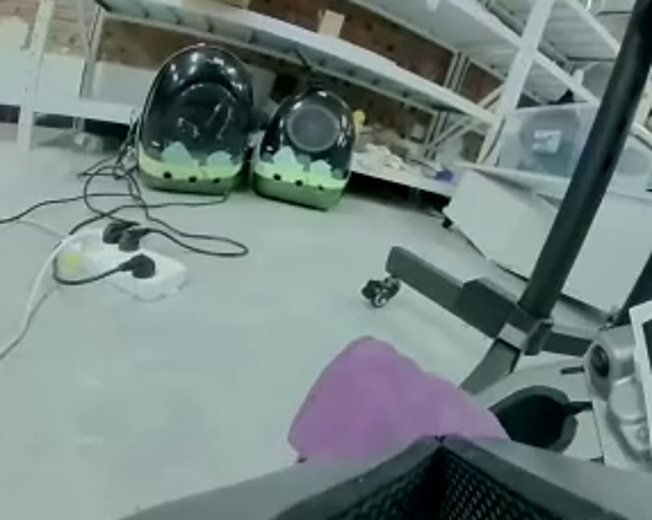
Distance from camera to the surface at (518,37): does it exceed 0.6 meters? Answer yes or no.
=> Yes.
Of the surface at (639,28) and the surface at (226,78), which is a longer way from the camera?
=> surface at (226,78)
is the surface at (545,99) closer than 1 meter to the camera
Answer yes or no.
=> No.
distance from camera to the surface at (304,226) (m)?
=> 1.025
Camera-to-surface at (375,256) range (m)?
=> 0.929
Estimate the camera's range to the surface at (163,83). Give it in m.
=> 0.856
